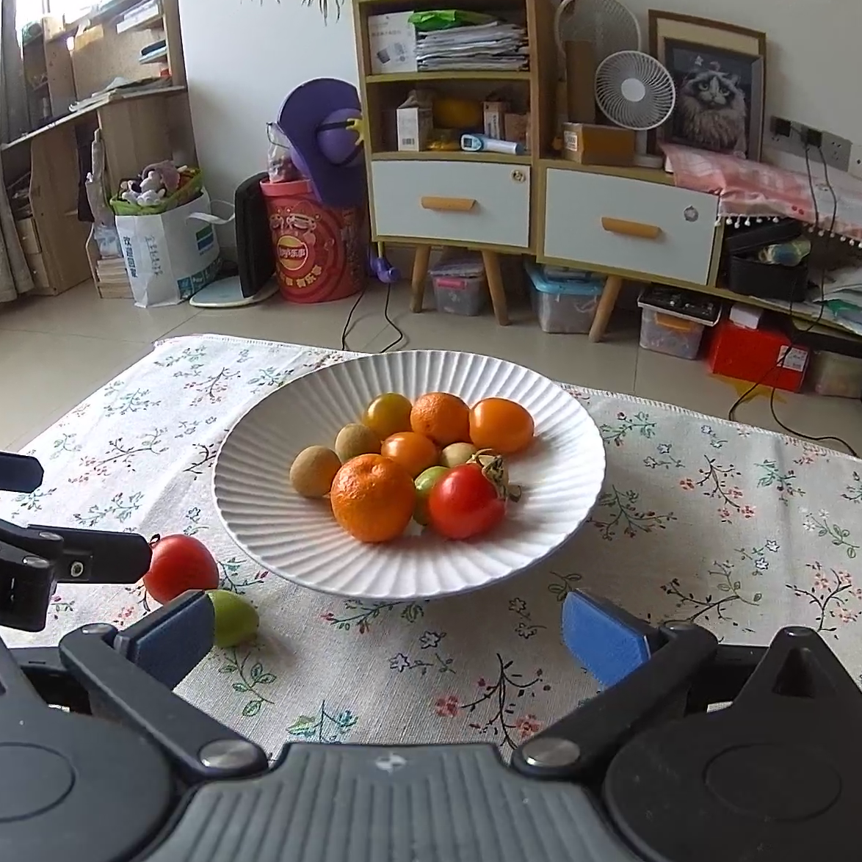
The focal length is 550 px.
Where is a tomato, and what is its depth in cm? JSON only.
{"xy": [468, 506], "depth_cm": 24.4}
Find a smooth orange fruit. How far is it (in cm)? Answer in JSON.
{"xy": [374, 496], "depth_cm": 25.3}
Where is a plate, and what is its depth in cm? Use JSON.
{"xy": [288, 533], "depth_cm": 26.3}
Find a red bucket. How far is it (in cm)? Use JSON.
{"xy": [321, 244], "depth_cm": 132.6}
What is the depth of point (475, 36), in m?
0.82
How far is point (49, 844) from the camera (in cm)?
3.5
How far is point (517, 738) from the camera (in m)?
0.20
